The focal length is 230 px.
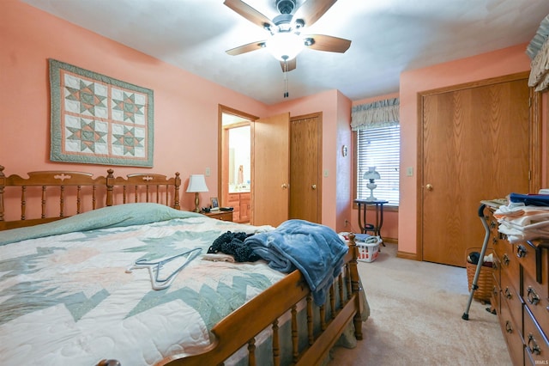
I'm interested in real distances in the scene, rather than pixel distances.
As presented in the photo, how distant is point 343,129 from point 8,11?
12.9 feet

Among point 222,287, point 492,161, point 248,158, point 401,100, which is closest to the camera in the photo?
point 222,287

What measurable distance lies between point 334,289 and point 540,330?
80 centimetres

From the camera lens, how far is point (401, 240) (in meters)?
3.19

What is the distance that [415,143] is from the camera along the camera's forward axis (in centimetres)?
309

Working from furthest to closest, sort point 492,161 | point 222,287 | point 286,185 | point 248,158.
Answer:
1. point 248,158
2. point 286,185
3. point 492,161
4. point 222,287

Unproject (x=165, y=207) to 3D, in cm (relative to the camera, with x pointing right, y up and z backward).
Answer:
(-107, -24, -231)

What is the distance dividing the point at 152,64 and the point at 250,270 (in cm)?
284

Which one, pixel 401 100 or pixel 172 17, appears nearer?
pixel 172 17

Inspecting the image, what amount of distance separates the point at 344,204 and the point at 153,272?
3.48m

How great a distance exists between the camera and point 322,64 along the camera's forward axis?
2.91 m

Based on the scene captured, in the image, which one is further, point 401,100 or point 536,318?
point 401,100

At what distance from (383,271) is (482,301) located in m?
0.88

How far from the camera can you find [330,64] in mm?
2906

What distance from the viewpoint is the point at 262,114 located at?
4.43 m

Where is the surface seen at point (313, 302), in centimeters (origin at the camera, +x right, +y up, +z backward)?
(19, -57, -112)

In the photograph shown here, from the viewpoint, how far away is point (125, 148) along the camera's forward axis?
2502 mm

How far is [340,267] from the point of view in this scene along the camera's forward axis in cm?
126

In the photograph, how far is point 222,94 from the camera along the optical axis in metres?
3.60

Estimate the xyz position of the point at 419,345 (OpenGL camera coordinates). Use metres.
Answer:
(0.91, -1.03, -1.48)

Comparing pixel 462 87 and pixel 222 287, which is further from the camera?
pixel 462 87

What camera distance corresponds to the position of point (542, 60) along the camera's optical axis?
2.06 metres

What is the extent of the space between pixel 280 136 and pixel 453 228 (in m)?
2.70
